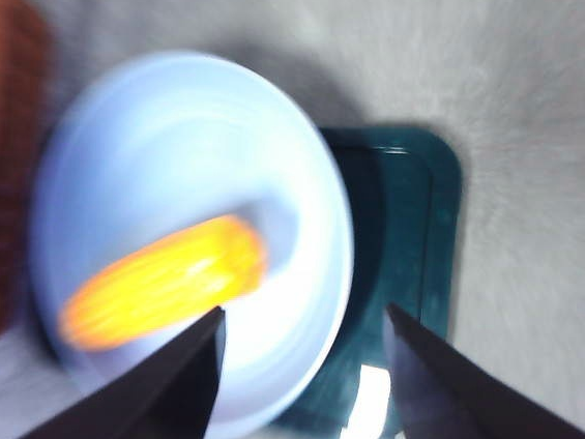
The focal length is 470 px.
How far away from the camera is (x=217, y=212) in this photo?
271 mm

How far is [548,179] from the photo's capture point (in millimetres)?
205

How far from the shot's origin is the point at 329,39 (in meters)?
0.249

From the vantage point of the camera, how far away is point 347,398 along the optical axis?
242 mm

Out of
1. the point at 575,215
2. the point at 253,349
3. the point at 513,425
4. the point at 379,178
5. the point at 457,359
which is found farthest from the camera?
the point at 253,349

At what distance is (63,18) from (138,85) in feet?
0.406

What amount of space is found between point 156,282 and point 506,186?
0.570 ft

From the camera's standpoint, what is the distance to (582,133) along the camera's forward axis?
0.654 feet

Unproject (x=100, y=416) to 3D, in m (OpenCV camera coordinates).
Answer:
(-0.029, 0.030, 0.074)

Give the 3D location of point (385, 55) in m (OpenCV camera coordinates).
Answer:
(0.048, -0.084, 0.236)

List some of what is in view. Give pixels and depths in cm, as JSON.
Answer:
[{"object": "corn", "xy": [167, 280], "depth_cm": 23.2}]

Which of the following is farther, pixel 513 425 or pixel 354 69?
pixel 354 69

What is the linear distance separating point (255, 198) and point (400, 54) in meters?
0.107

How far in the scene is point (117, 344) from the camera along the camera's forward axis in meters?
0.292

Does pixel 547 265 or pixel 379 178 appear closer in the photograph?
pixel 547 265

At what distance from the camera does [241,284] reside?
8.80 inches

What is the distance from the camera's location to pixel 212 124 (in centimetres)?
26.6

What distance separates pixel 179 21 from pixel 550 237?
243mm
